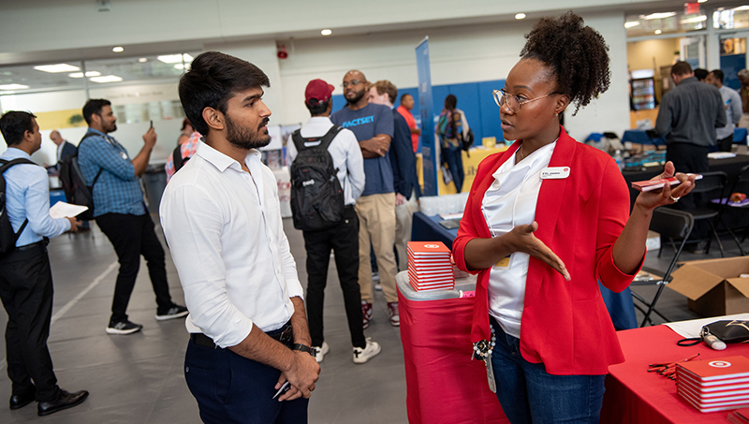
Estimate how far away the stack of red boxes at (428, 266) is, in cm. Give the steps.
Edge pixels: (430, 241), (430, 290)
True span ≈ 19.6 cm
Apparent span = 290 - 241 = 49 px
Focal length ≈ 480 px
Depth = focal length · true span / apparent span = 480 · 19.6 / 49 = 192.0 cm
